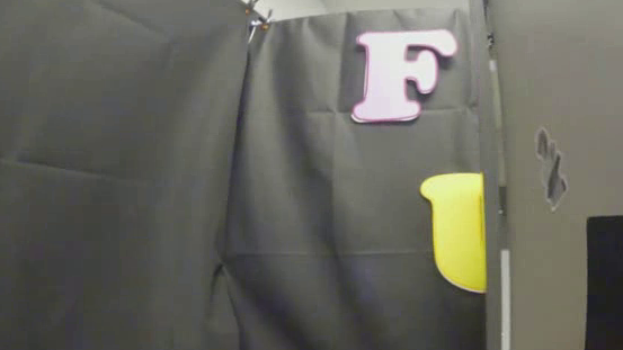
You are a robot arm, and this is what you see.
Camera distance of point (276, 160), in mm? 996 millimetres
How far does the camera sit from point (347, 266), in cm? 85.3 centimetres
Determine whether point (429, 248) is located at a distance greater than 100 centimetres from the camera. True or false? false
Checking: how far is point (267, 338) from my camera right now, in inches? 33.7 inches
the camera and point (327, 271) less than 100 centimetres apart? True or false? true
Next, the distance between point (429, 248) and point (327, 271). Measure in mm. 262 millimetres
